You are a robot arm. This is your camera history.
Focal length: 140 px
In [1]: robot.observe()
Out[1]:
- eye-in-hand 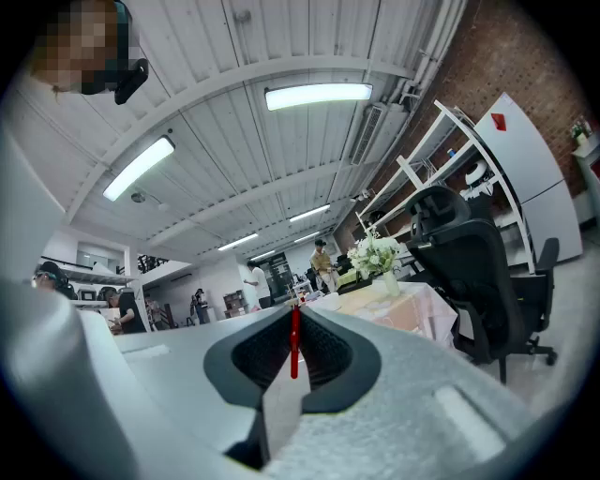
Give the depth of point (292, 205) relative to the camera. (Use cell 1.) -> 12.9ft
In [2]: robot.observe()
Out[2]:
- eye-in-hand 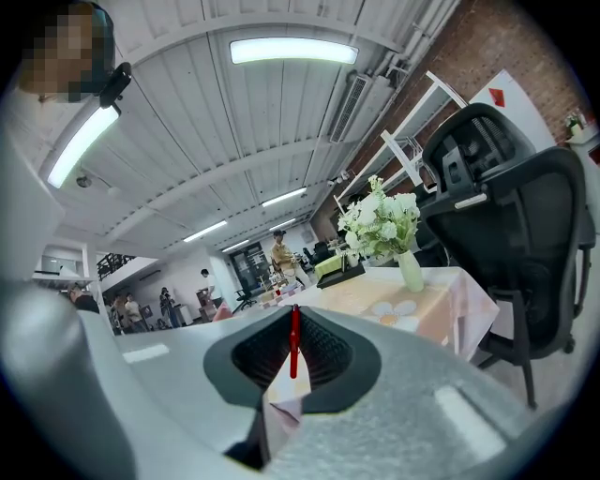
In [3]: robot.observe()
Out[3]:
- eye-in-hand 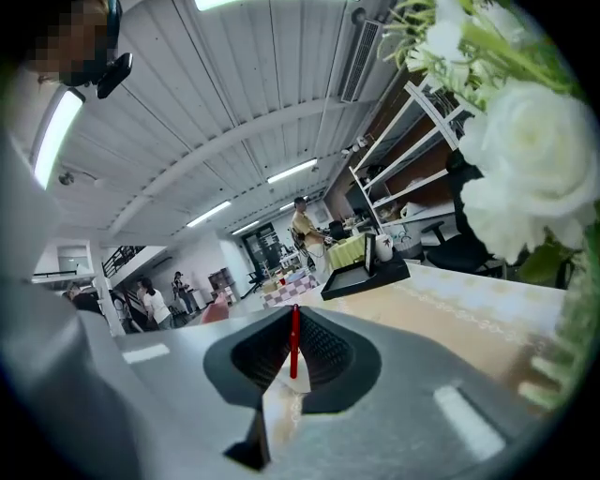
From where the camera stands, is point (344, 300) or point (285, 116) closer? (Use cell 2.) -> point (344, 300)
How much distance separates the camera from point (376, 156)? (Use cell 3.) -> 7.4ft
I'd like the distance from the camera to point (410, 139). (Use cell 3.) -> 5.4ft
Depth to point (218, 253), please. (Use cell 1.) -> 15.2ft
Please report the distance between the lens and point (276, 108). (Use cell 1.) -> 3.5ft
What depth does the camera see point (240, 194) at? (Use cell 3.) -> 11.9ft
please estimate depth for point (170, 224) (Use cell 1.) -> 8.0ft
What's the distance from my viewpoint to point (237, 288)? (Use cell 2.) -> 16.4ft
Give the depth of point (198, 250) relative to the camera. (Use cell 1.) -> 13.5ft
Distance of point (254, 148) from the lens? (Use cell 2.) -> 6.8ft
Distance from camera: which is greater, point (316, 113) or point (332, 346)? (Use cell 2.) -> point (316, 113)
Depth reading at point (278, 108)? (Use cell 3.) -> 5.4ft
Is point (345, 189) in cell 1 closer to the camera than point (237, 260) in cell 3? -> yes
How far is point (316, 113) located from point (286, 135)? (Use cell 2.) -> 2.0ft
